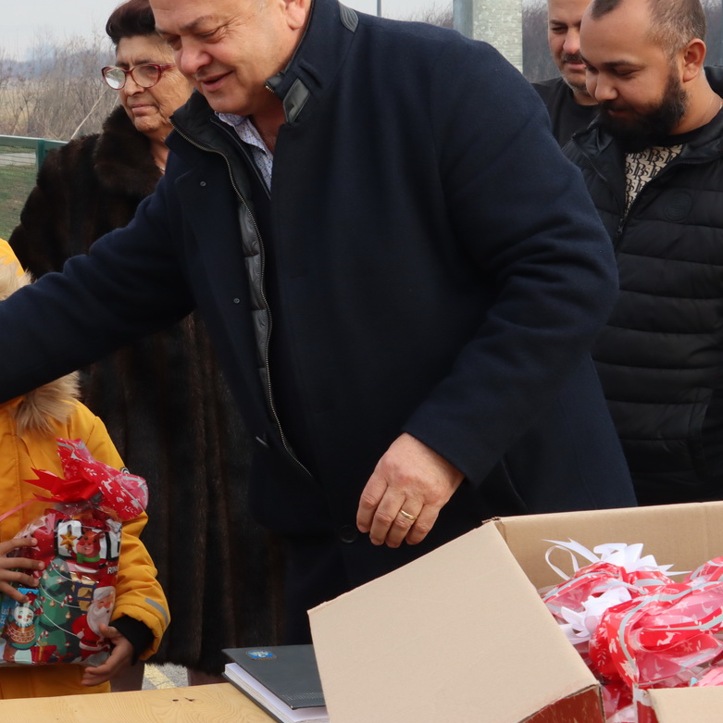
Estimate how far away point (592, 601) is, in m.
1.56
